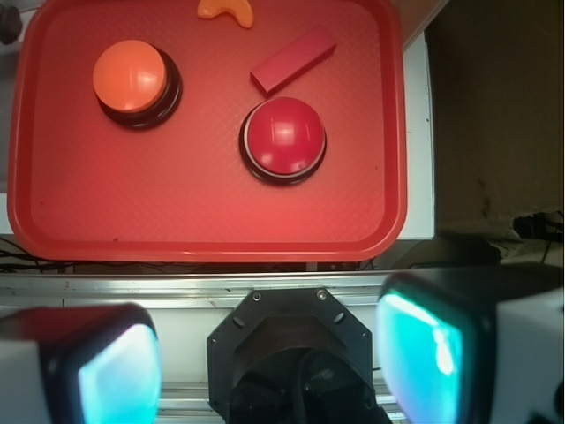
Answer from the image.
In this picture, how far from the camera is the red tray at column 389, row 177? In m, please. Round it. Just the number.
0.30
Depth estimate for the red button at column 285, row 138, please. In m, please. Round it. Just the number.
0.27
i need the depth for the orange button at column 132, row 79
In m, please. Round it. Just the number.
0.26
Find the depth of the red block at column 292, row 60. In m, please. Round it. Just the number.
0.29
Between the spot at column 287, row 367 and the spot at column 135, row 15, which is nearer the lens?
spot at column 287, row 367
